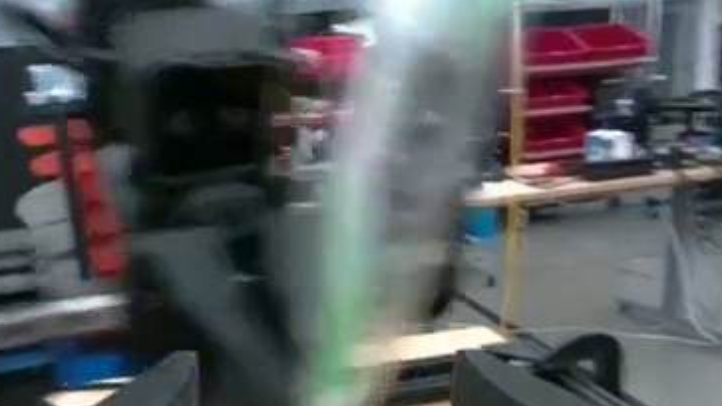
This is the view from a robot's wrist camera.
In this photo, of the spot at pixel (687,391) and the spot at pixel (466,333), the one closer to the camera is the spot at pixel (466,333).
In this photo, of the spot at pixel (199,94) and the spot at pixel (595,176), the one closer to the camera is the spot at pixel (199,94).
In this photo, of the spot at pixel (4,142) and the spot at pixel (34,116), the one closer to the camera is the spot at pixel (34,116).
The camera's distance to the spot at pixel (693,196) comes out to two hundred eighty-nine centimetres.
The spot at pixel (595,176) lies at a distance from the spot at pixel (34,116) of about two hundred eleven centimetres.
